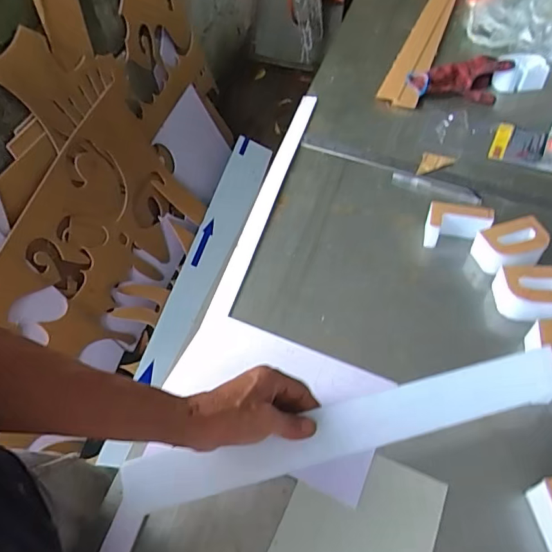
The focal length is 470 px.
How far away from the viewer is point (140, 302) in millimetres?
1441

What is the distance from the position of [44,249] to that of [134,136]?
0.520 metres

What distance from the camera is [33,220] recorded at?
1148mm

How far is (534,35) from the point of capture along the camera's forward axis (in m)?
0.912

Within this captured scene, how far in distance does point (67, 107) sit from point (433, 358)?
1106 mm

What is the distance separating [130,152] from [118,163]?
0.076m

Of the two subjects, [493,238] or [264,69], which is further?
[264,69]

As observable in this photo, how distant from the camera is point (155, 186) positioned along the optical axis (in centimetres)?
159.1

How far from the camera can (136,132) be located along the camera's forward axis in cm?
152.5

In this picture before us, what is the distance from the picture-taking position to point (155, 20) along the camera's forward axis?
5.114 feet

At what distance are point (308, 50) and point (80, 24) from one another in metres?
1.322

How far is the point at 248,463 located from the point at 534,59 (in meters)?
0.888

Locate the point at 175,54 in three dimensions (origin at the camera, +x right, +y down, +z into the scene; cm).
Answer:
(-36.6, -81.0, 172.2)

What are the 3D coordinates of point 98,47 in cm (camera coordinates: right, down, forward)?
(-49.2, -63.5, 130.8)

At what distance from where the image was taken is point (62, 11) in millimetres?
1140

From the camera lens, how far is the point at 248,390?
428 millimetres

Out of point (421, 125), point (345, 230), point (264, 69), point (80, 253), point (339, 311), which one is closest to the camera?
point (339, 311)

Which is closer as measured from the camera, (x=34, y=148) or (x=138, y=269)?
(x=34, y=148)

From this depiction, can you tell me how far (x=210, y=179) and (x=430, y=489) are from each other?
155.7 centimetres

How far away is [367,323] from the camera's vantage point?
1.940ft

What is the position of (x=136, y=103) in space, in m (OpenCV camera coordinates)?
(-0.453, -0.559, 1.531)

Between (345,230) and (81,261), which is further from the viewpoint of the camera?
(81,261)

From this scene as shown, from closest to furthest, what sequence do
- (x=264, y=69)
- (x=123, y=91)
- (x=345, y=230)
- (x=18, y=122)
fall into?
1. (x=345, y=230)
2. (x=18, y=122)
3. (x=123, y=91)
4. (x=264, y=69)
